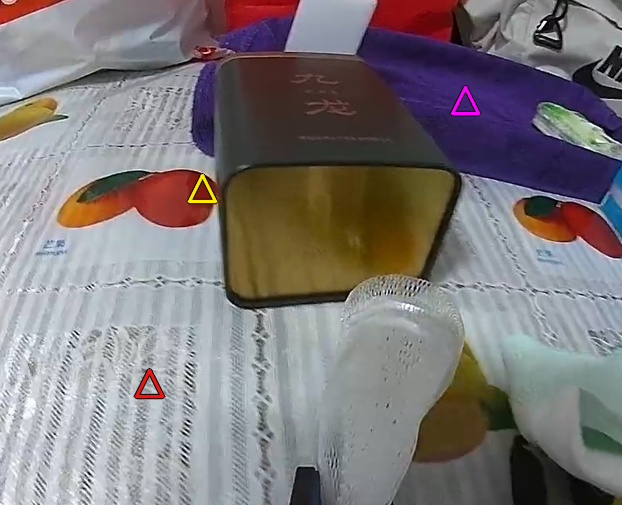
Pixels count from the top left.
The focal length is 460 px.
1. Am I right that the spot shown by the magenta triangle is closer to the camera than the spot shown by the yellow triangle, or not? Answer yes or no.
No.
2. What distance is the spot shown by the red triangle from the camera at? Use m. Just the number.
0.143
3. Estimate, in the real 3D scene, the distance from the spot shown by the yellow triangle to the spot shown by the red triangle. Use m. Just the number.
0.117
